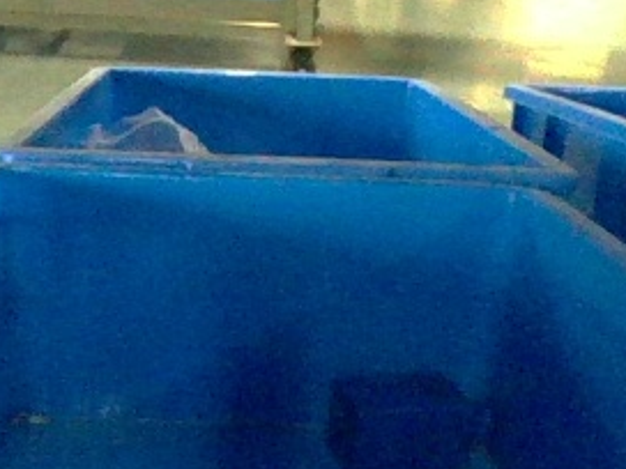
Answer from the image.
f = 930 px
Taking depth into account, the spot at pixel (x=597, y=162) and the spot at pixel (x=233, y=104) are fifteen inches apart.
Measured from the camera, the spot at pixel (x=233, y=104) sits behind the spot at pixel (x=286, y=419) by sixteen inches.
The estimated depth of the spot at pixel (x=597, y=162) from the camera is thirty-one inches.
The spot at pixel (x=512, y=150) appears at a camera distance of twenty-six inches.
Measured from the camera, the spot at pixel (x=346, y=460) is twenty inches away.
Relative to the camera, the spot at pixel (x=339, y=394) sits at a depth of twenty-one inches.
From the viewpoint of this photo, the spot at pixel (x=507, y=150) is twenty-six inches away.
